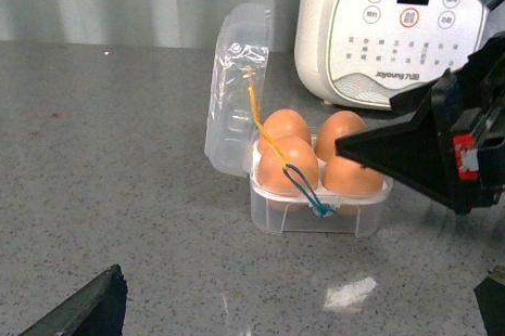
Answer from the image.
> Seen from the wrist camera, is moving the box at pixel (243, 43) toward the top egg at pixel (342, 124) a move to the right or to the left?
right
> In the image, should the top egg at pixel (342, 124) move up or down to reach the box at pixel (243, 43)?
up
